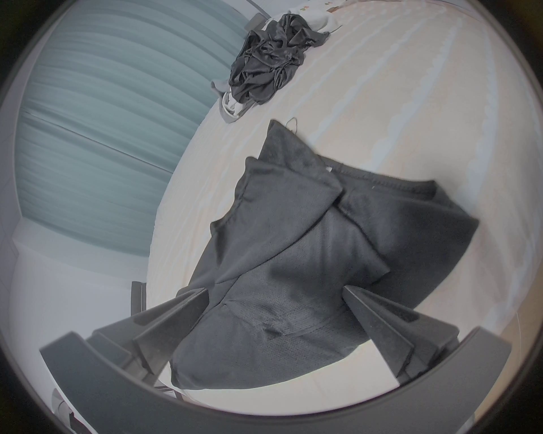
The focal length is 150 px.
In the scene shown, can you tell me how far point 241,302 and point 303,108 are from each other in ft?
0.880

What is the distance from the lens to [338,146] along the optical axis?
133 millimetres

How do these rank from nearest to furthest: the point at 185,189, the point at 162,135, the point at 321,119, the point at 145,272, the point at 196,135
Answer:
the point at 321,119 < the point at 185,189 < the point at 196,135 < the point at 162,135 < the point at 145,272

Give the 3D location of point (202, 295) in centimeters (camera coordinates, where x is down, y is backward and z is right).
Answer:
(5.1, -8.3, -4.4)

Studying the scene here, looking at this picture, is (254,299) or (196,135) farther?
(196,135)

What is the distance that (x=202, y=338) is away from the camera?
169mm

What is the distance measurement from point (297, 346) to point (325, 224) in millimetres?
96

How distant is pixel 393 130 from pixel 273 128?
0.410 feet

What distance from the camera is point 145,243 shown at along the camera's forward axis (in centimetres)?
184.5

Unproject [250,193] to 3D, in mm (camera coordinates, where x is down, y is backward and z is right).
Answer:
(-29, -179, -26)

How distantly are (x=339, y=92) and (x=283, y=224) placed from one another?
191mm

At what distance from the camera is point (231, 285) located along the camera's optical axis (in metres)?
0.158

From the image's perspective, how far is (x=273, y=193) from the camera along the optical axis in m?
0.153

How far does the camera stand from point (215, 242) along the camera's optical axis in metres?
0.195

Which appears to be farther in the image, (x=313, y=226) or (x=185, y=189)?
(x=185, y=189)

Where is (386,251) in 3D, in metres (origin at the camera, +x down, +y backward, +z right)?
(0.022, -0.075, 0.072)

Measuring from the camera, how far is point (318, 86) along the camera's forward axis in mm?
178

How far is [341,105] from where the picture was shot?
0.142m

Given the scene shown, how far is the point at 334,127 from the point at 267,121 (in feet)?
0.477

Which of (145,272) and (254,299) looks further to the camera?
(145,272)

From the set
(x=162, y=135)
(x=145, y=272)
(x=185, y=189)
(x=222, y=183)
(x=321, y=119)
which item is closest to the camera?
(x=321, y=119)

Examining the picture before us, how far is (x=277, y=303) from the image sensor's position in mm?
112

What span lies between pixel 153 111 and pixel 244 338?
5.657 feet
